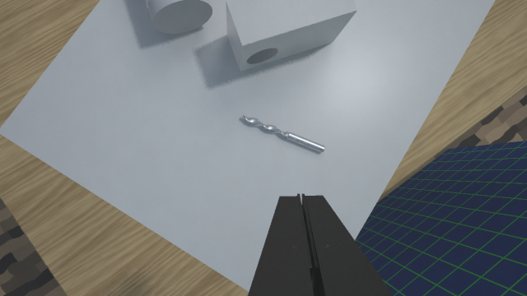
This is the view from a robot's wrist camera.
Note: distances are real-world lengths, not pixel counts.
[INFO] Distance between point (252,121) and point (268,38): 85 mm
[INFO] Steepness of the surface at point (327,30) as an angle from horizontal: 90°
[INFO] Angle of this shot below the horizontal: 83°
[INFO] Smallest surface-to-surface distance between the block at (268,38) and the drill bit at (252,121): 47 mm
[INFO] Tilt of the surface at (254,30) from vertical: 90°
